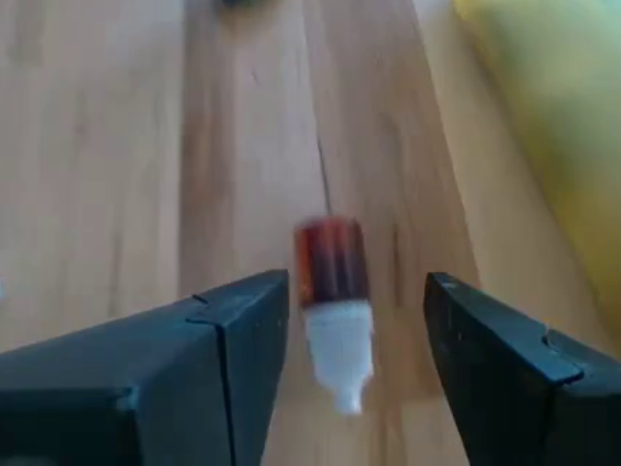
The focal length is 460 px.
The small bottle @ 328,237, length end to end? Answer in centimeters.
Around 4.8 centimeters, longest side.
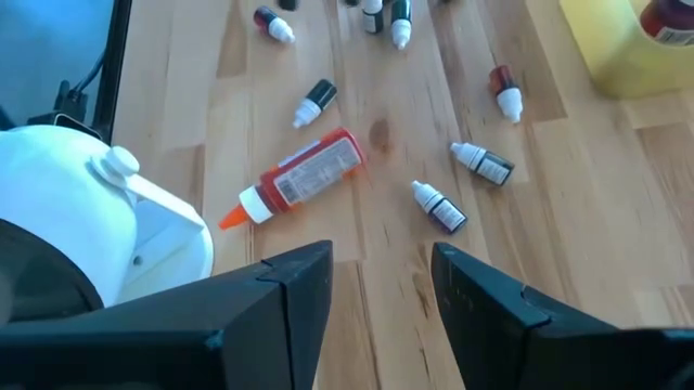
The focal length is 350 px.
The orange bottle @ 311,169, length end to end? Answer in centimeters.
Around 12.7 centimeters, longest side.
